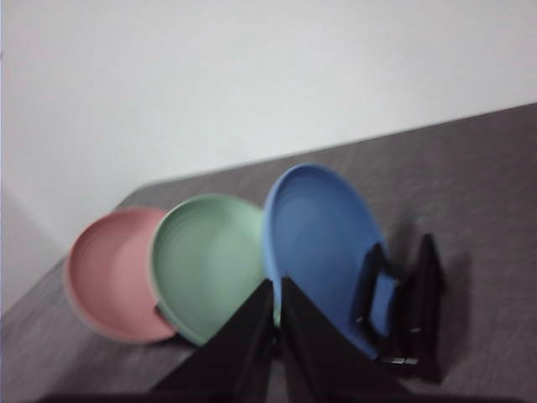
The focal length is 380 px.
Operator check: the blue plate @ (321, 231) left or right of TCP? Right.
how far do I still have to push forward to be even with the blue plate @ (321, 231)
I need it in millimetres. Roughly 218 mm.
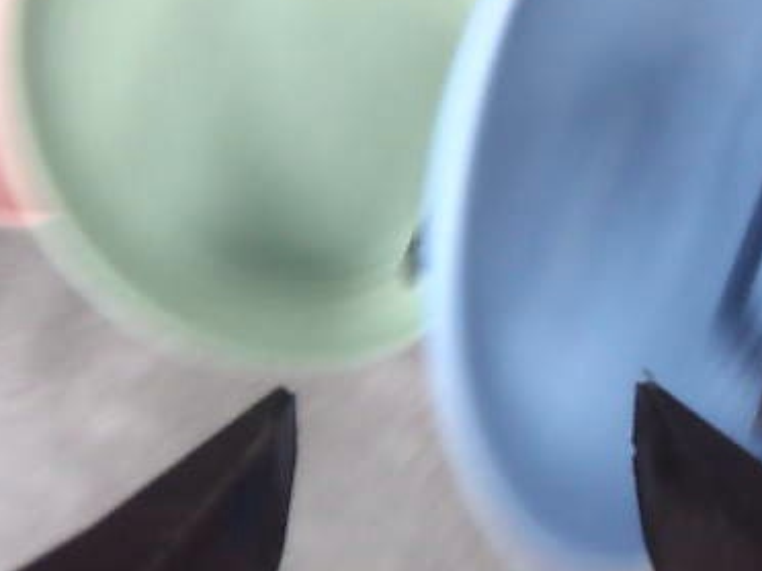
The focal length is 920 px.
Operator check: the blue plate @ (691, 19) left or right of TCP? Right.
how far do I still have to push forward to be even with the blue plate
I need it in millimetres. Roughly 117 mm.
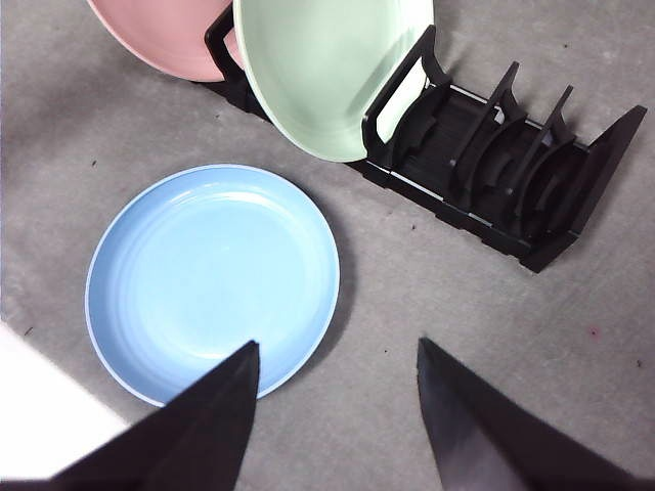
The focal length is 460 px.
Operator check: the black slotted rack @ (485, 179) left or right of TCP? Right.
how far do I still have to push forward to be even with the pink plate @ (162, 31)
I need it in millimetres. Roughly 345 mm.
